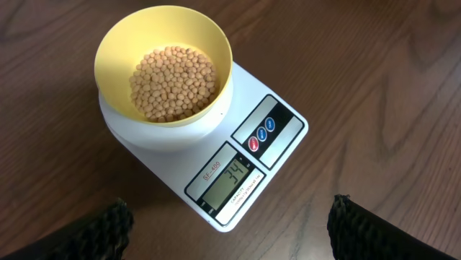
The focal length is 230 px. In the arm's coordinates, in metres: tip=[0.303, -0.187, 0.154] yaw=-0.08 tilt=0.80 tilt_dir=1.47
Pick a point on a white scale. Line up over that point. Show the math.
White scale: at (218, 172)
Spot straight below the gripper: (227, 213)
Gap right in the image ≈ -0.010 m
Gap up in the image ≈ 0.040 m
Image right, in the arm's axes = (cos(yaw), sin(yaw)) = (cos(-0.08), sin(-0.08)) = (0.997, -0.080)
Image up, in the arm's axes = (-sin(yaw), cos(yaw)) = (0.080, 0.997)
Move = gap right × image right + gap up × image up = -0.010 × (0.997, -0.080) + 0.040 × (0.080, 0.997) = (-0.007, 0.041) m
Target = tip + move = (0.303, -0.187) + (-0.007, 0.041) = (0.296, -0.146) m
Distance to move = √((-0.007)² + 0.041²) = 0.042 m
Lined up already (within 0.02 m)? 0.042 ≥ 0.02, so no
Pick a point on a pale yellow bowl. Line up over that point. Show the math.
Pale yellow bowl: at (162, 26)
Spot straight below the gripper: (227, 213)
Gap right in the image ≈ -0.069 m
Gap up in the image ≈ 0.177 m
Image right, in the arm's axes = (cos(yaw), sin(yaw)) = (cos(-0.08), sin(-0.08)) = (0.997, -0.080)
Image up, in the arm's axes = (-sin(yaw), cos(yaw)) = (0.080, 0.997)
Move = gap right × image right + gap up × image up = -0.069 × (0.997, -0.080) + 0.177 × (0.080, 0.997) = (-0.055, 0.182) m
Target = tip + move = (0.303, -0.187) + (-0.055, 0.182) = (0.248, -0.005) m
Distance to move = √((-0.055)² + 0.182²) = 0.190 m
Lined up already (within 0.02 m)? 0.190 ≥ 0.02, so no
